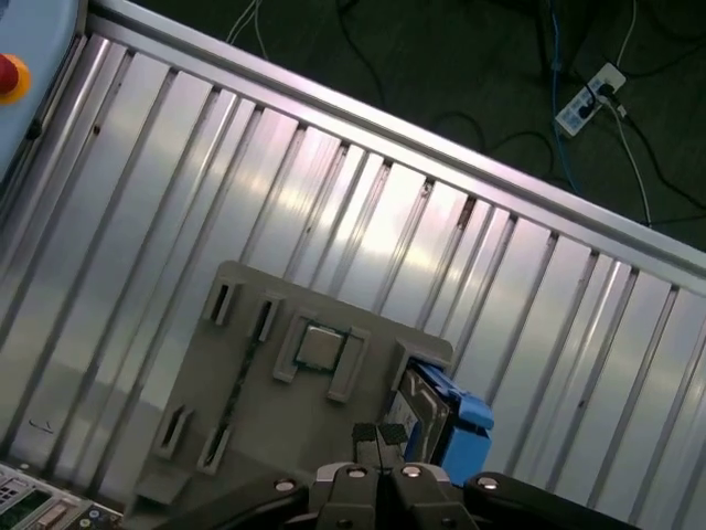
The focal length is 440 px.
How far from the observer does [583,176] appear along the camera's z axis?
1.242 metres

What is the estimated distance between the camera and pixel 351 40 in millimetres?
1218

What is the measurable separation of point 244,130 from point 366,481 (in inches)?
13.06

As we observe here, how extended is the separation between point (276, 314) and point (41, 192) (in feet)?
0.739

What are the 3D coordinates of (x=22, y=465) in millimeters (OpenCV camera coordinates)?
(-268, 159, 353)

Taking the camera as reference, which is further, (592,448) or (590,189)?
(590,189)

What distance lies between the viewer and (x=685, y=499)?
0.383 m

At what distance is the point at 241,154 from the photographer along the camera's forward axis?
0.377 meters

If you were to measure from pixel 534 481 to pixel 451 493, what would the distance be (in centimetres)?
32.6

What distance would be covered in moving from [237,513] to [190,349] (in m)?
0.286

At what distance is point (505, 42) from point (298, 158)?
44.33 inches

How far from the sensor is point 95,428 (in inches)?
14.20

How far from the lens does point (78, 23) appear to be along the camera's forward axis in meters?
0.337

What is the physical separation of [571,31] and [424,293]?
123.9 cm

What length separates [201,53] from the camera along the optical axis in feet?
1.224

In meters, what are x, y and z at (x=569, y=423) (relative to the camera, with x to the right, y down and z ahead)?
(0.193, 0.135, 0.381)

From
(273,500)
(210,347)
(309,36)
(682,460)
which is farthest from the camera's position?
(309,36)

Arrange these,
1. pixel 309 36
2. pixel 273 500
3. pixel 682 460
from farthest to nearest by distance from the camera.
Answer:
pixel 309 36
pixel 682 460
pixel 273 500

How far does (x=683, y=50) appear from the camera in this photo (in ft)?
4.131

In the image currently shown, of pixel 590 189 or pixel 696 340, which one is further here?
pixel 590 189

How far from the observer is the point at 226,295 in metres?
0.339

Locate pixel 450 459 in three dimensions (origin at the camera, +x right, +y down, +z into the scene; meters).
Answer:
(0.049, 0.093, 0.213)

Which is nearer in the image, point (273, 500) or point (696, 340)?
point (273, 500)
